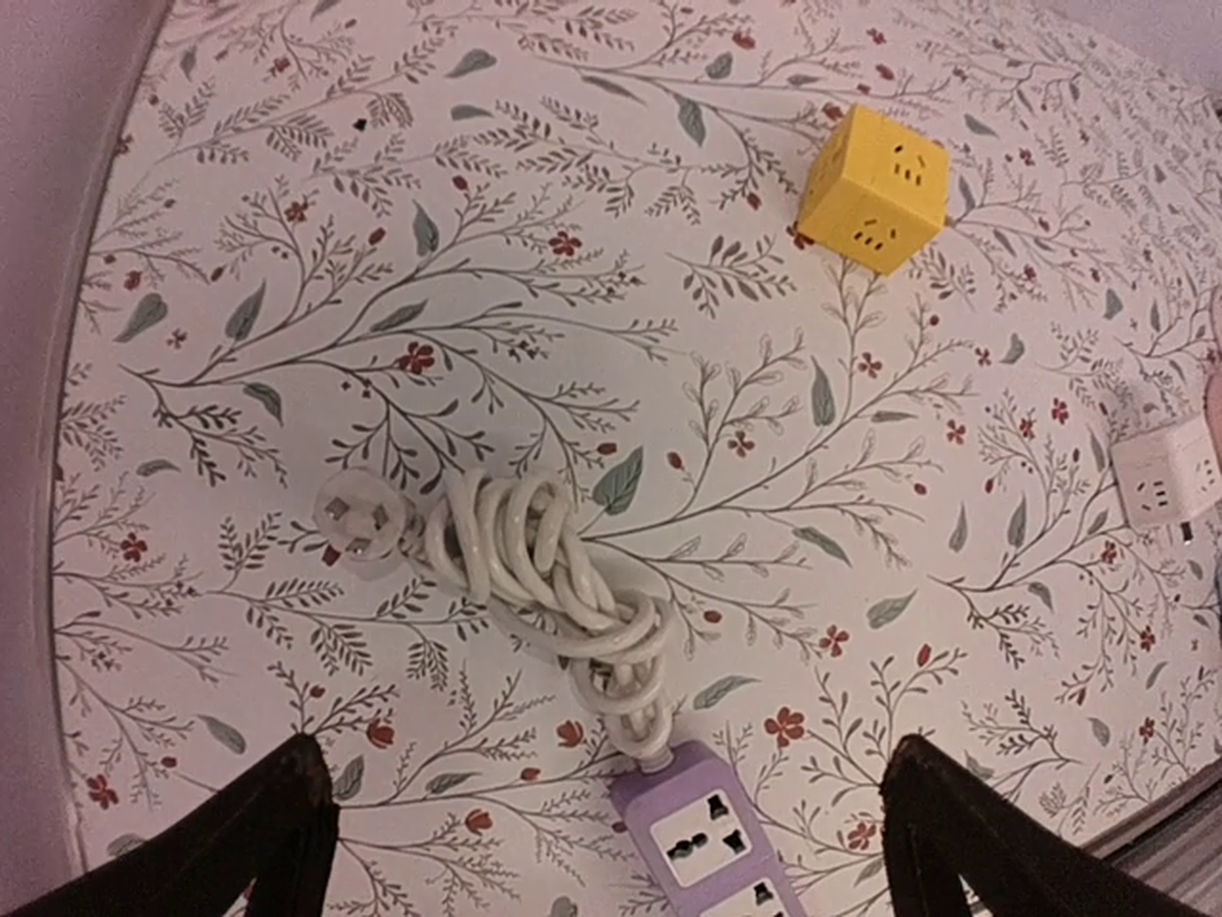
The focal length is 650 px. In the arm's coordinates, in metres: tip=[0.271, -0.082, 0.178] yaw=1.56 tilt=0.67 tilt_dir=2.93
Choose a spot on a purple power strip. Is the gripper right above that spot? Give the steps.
Purple power strip: pixel (690, 812)
Going straight down, the gripper lands at: (543, 663)
Offset right in the image ≈ 0.056 m
Offset up in the image ≈ -0.059 m
Image right, in the arm's axes = (cos(yaw), sin(yaw)) = (cos(1.56), sin(1.56)) = (0.011, 1.000)
Image up, in the arm's axes = (-sin(yaw), cos(yaw)) = (-1.000, 0.011)
Move = offset right · image right + offset up · image up = 0.056 · (0.011, 1.000) + (-0.059) · (-1.000, 0.011) = (0.060, 0.055) m
New position = tip + move = (0.271, -0.082) + (0.060, 0.055) = (0.331, -0.027) m
Distance to move = √(0.060² + 0.055²) = 0.081 m
Lined up (within 0.02 m)? 0.081 ≥ 0.02, so no
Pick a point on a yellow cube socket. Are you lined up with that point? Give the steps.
Yellow cube socket: pixel (881, 180)
Going straight down, the gripper lands at: (543, 663)
Offset right in the image ≈ 0.151 m
Offset up in the image ≈ 0.217 m
Image right, in the arm's axes = (cos(yaw), sin(yaw)) = (cos(1.56), sin(1.56)) = (0.011, 1.000)
Image up, in the arm's axes = (-sin(yaw), cos(yaw)) = (-1.000, 0.011)
Move = offset right · image right + offset up · image up = 0.151 · (0.011, 1.000) + 0.217 · (-1.000, 0.011) = (-0.215, 0.153) m
New position = tip + move = (0.271, -0.082) + (-0.215, 0.153) = (0.056, 0.071) m
Distance to move = √((-0.215)² + 0.153²) = 0.264 m
Lined up (within 0.02 m)? 0.264 ≥ 0.02, so no
